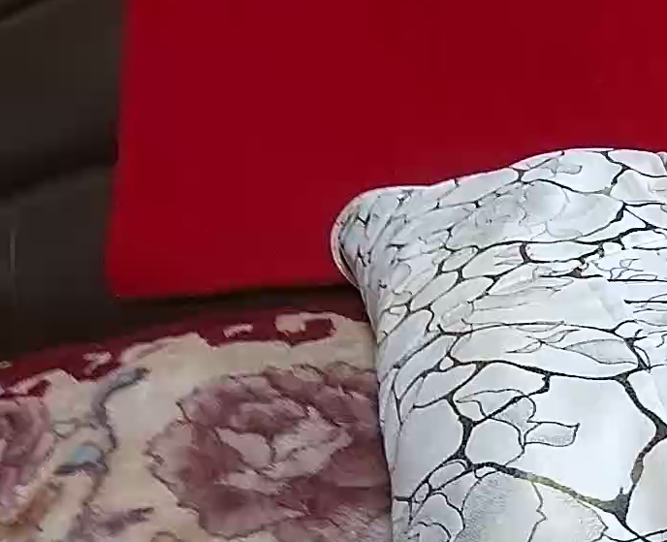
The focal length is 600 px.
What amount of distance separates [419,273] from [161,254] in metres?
0.41

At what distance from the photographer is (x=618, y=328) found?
0.17 m

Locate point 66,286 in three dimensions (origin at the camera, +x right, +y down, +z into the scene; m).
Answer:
(-0.300, 0.002, 0.624)

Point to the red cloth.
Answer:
(494, 75)

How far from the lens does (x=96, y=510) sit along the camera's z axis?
282 millimetres

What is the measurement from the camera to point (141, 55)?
0.65 m

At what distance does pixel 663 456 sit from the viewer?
12.0 cm

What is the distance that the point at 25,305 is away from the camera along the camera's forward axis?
624 millimetres

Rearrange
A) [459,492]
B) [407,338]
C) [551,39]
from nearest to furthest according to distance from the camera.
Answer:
[459,492]
[407,338]
[551,39]

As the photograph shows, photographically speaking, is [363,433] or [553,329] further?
[363,433]

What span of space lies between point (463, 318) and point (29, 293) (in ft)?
1.90

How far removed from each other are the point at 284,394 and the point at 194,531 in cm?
11.4

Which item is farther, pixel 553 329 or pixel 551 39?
pixel 551 39

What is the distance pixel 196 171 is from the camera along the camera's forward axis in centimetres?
61.6

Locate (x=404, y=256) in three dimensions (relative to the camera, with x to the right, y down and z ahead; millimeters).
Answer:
(34, -7, 284)

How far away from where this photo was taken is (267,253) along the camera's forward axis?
0.59 m

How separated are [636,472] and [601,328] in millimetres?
63

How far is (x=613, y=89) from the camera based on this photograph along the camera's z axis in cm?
53.9
